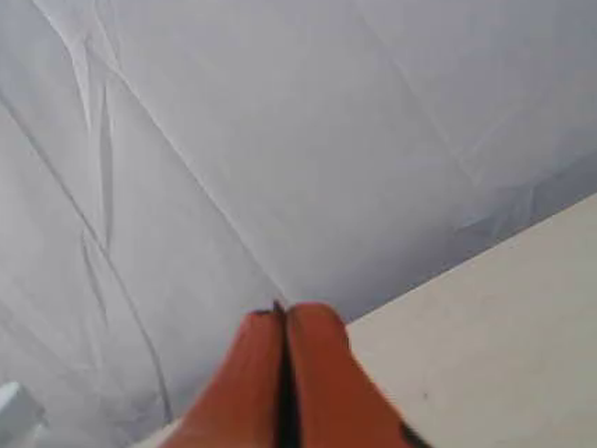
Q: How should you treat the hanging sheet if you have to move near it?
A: Move slowly and avoid snagging it.
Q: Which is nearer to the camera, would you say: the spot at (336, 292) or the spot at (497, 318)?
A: spot at (497, 318)
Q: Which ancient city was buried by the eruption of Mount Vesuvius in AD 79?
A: The Roman city of Pompeii was buried by that eruption.
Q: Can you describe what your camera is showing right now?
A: A pale, wrinkled sheet fills most of the upper and left part of the view, with a light, flat surface to the right. Reddish-orange gripper fingers reach in from the bottom, and a small whitish object is partly visible at the lower left.
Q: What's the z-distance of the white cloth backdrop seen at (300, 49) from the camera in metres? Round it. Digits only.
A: 0.69
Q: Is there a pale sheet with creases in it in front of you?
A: Yes, a pale, creased sheet hangs across the view.
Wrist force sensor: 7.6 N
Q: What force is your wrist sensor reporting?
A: 7.6 N
